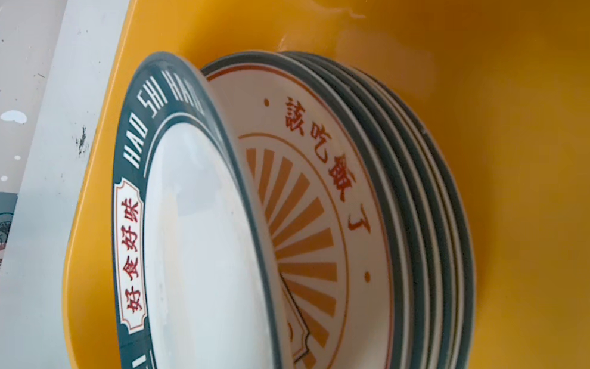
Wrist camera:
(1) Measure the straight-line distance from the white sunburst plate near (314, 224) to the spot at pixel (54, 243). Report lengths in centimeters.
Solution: 42.2
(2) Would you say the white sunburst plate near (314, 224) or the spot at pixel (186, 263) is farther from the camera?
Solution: spot at pixel (186, 263)
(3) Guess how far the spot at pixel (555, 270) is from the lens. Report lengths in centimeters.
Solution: 13.7
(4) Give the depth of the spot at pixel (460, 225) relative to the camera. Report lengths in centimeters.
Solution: 13.5
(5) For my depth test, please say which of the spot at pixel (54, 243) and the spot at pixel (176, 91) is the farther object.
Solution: spot at pixel (54, 243)
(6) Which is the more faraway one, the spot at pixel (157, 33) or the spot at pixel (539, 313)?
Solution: spot at pixel (157, 33)
